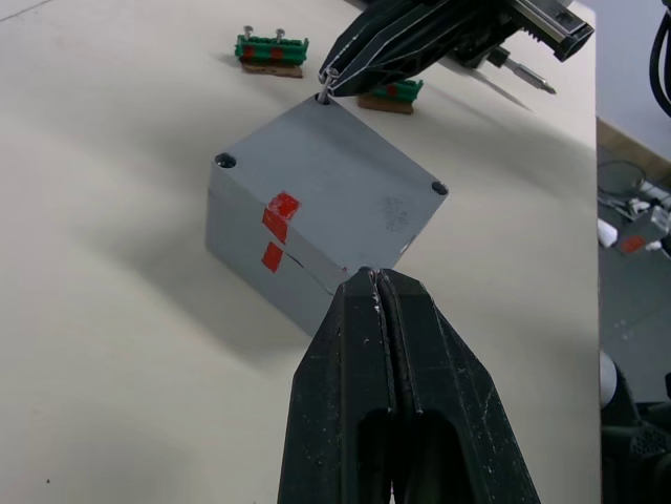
[request] How far off is the box @ (275, 252) from pixel (650, 214)?
[reply] About 148.4cm
[request] Pixel (650, 214) or the box @ (275, 252), farther from camera?
[reply] Pixel (650, 214)
[request] Find the depth of pixel (365, 333).
[reply] About 6.8cm
[request] Which is the more distant of pixel (329, 252) and pixel (373, 110)?
[reply] Pixel (373, 110)
[request] Please tell me the depth of pixel (627, 478) as seen from the camera.
[reply] About 25.5cm
[request] Pixel (365, 333) to pixel (323, 197), how far?
[reply] About 9.7cm
